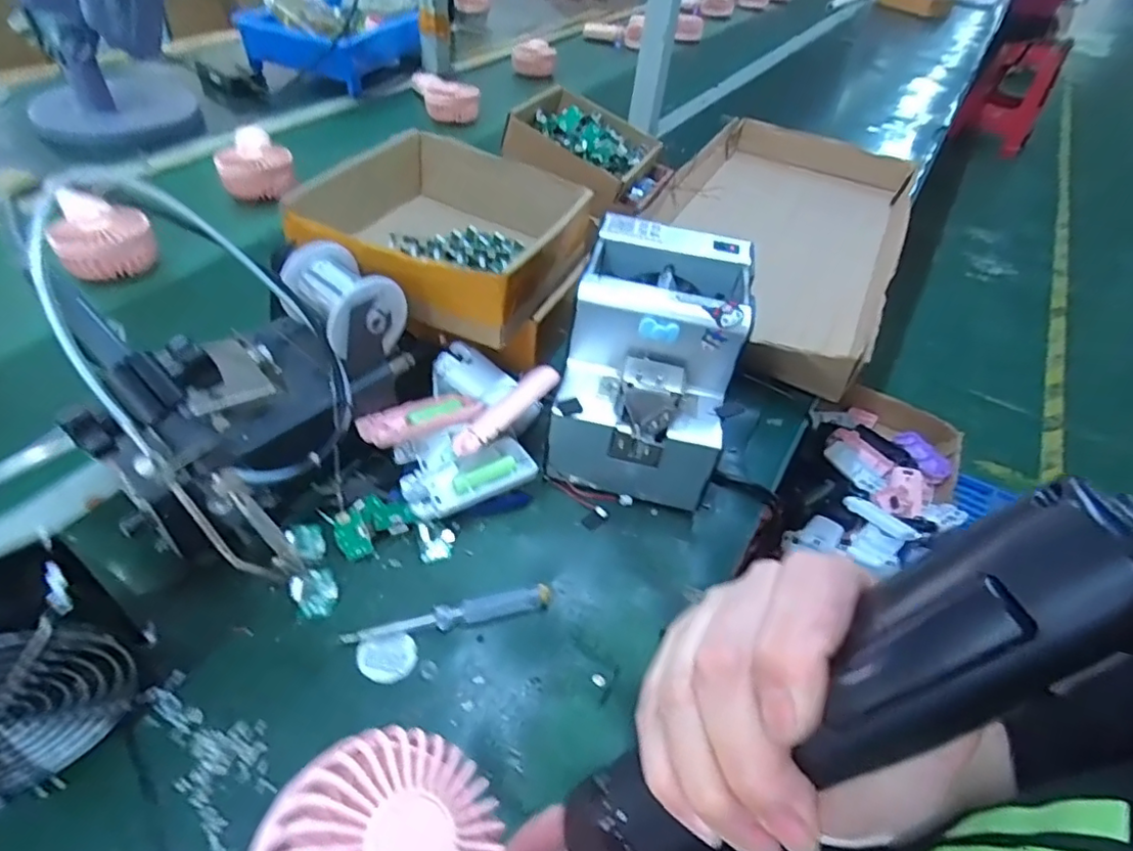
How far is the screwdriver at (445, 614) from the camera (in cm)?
40.3
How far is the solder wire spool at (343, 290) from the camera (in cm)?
45.3
